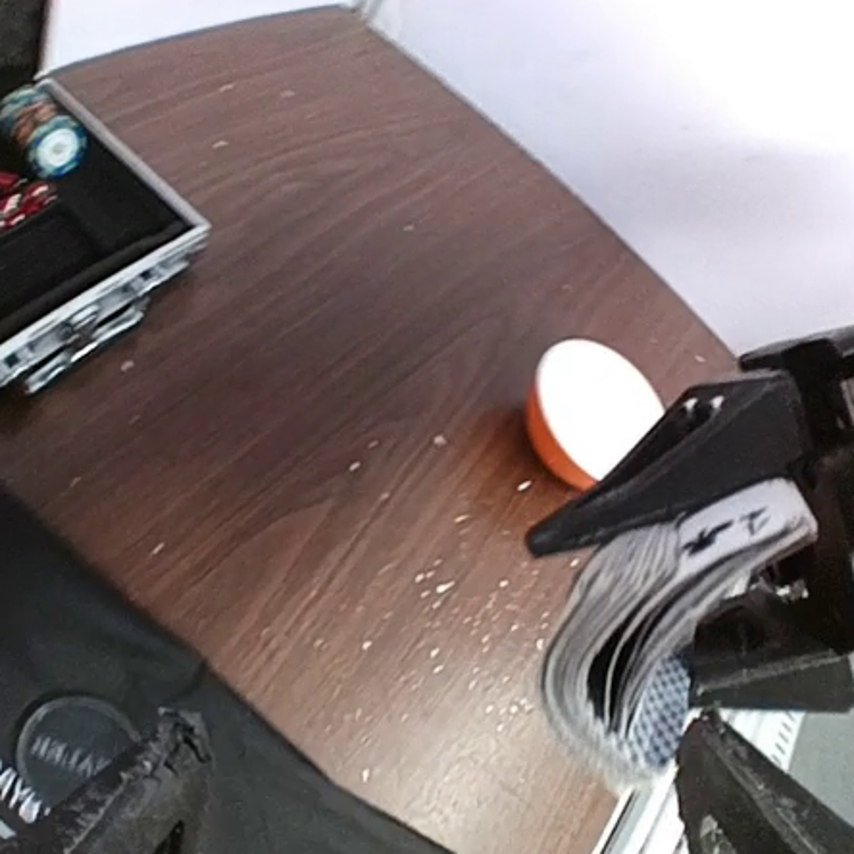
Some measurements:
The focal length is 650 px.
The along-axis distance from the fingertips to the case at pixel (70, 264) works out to 11.1 inches.
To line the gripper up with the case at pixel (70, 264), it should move 8.9 inches to the left and 1.3 inches up.
